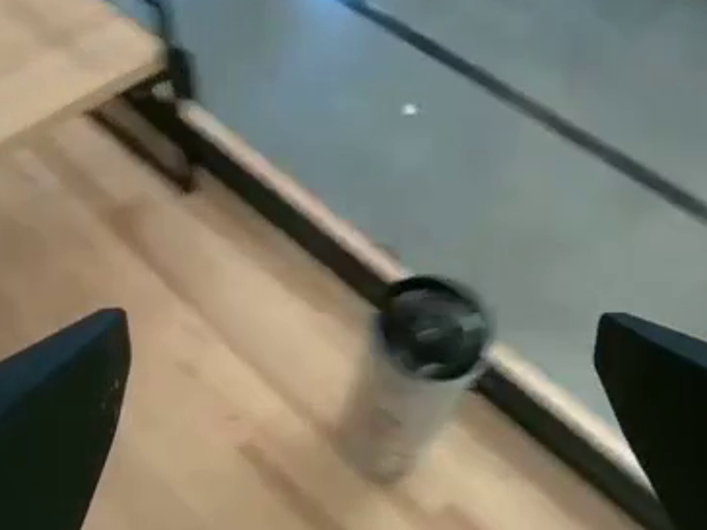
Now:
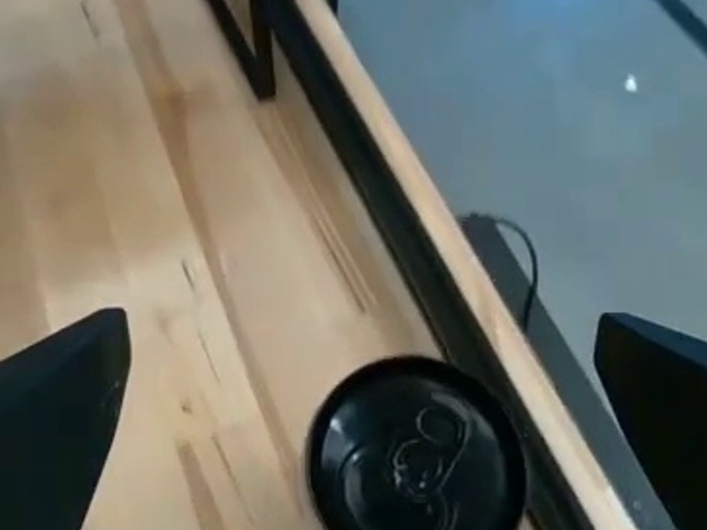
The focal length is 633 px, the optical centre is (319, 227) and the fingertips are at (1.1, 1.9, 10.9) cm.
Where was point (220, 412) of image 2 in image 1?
[256, 414]
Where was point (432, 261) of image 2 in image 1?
[355, 260]
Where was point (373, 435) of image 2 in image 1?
[391, 344]
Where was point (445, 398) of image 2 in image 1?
[431, 298]
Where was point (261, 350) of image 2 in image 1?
[266, 362]
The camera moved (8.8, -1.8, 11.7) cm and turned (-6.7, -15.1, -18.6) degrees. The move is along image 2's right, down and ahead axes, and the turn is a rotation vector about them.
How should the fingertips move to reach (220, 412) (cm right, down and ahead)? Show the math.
Same point in image 1: (256, 414)
Lens distortion: small
Without the rotation = (256, 414) rotated by (6.7, 15.1, 18.6) degrees = (377, 334)
Shift in x = 377 - 220 = 157 px
Pixels from centre = 377 - 319 = 58 px
Depth = (focal length * move right - pixels from centre * move ahead) / shift = (633 * 8.8 - 58 * 11.7) / 157 = (5570.4 - 678.6) / 157 = 4891.8 / 157 = 31.2 cm
Right of the camera = (x - centre x) * depth / focal length = (220 - 319) * 31.2 / 633 = -4.9 cm
Down from the camera = (y - centre y) * depth / focal length = (412 - 227) * 31.2 / 633 = 9.1 cm
From the fingertips = (right, down, depth) - fingertips = (-4.9, 9.1, 31.2) - (1.1, 1.9, 10.9) = (-6.0, 7.2, 20.3) cm
If I closed now, would that point be between the fingertips? no
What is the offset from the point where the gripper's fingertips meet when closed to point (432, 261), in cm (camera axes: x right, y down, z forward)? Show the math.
Same point in image 1: (355, 260)
Lens distortion: small
Without the rotation = (355, 260) rotated by (6.7, 15.1, 18.6) degrees = (525, 225)
Shift in x = 525 - 432 = 93 px
Pixels from centre = 525 - 319 = 206 px
Depth = (focal length * move right - pixels from centre * move ahead) / shift = (633 * 8.8 - 206 * 11.7) / 93 = (5570.4 - 2410.2) / 93 = 3160.2 / 93 = 34.0 cm
Right of the camera = (x - centre x) * depth / focal length = (432 - 319) * 34.0 / 633 = 6.1 cm
Down from the camera = (y - centre y) * depth / focal length = (261 - 227) * 34.0 / 633 = 1.8 cm
From the fingertips = (right, down, depth) - fingertips = (6.1, 1.8, 34.0) - (1.1, 1.9, 10.9) = (5.0, -0.1, 23.1) cm
If I closed now, would that point be between the fingertips? no
